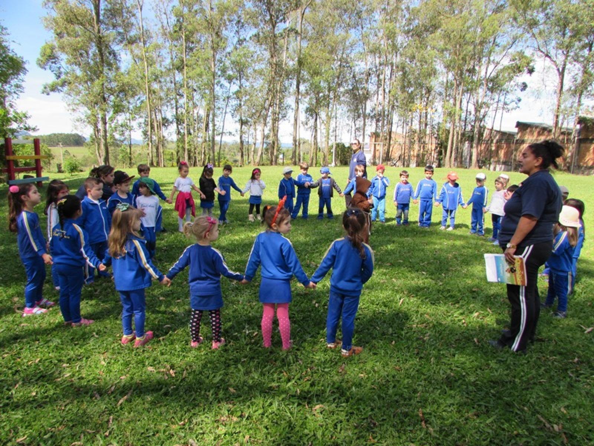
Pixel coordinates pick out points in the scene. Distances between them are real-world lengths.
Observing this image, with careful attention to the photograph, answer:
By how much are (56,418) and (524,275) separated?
4.60 metres

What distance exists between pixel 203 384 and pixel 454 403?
7.84 feet

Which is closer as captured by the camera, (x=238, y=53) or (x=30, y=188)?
(x=30, y=188)

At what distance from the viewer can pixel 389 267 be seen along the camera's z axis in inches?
281

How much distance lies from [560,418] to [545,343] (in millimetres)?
1319

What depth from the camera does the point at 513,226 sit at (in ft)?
12.9

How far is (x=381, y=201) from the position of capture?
11273mm

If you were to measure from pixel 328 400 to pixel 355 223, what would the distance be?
1701 millimetres

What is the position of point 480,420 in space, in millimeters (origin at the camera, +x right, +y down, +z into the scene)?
(1594, 1706, 3223)

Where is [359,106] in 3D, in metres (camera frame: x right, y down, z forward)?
(9.73, -18.21, 58.19)

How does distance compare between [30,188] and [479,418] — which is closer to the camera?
[479,418]

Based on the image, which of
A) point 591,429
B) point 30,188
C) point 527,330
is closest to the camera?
point 591,429

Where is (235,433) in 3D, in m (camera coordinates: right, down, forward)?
(-0.51, 1.75, 3.09)

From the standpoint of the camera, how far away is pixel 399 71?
1929 inches

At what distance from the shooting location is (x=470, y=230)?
34.4ft

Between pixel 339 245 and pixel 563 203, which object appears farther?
pixel 563 203

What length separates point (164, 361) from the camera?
160 inches

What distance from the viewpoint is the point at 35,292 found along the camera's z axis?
522cm

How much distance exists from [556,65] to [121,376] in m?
47.6

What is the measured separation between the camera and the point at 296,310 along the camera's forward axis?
17.1 feet

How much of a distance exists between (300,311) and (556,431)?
303 centimetres

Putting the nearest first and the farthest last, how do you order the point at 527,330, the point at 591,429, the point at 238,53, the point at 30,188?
the point at 591,429, the point at 527,330, the point at 30,188, the point at 238,53

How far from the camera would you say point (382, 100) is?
47.8 m
